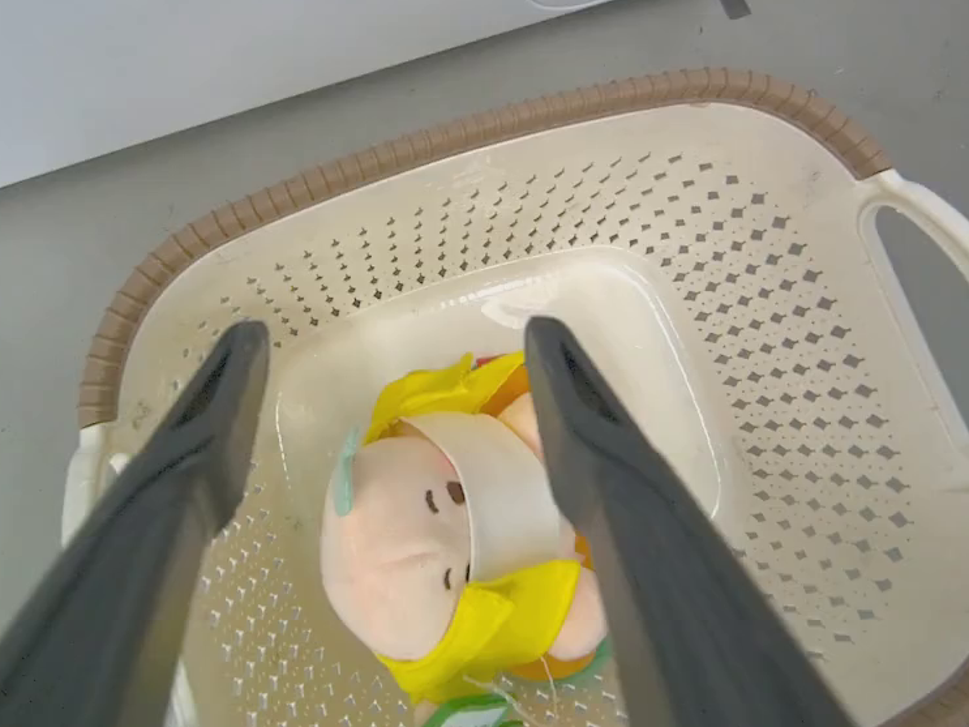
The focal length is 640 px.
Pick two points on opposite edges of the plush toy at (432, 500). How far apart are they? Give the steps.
Actual span ≈ 11.1 cm
Edge pixels: (393, 383), (492, 678)
Span in the image = √((492 - 393)² + (678 - 383)²) = 311 px
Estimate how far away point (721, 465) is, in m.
0.346
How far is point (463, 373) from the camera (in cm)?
26.4
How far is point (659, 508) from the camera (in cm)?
6.9
